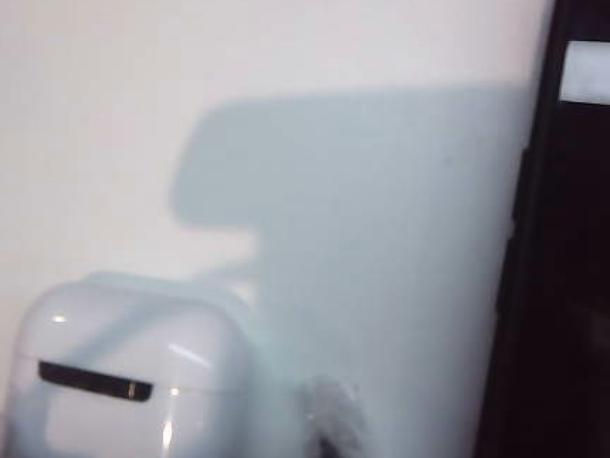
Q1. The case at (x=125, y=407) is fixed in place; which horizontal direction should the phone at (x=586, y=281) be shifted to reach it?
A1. Left.

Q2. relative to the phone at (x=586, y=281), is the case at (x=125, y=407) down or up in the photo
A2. Down.

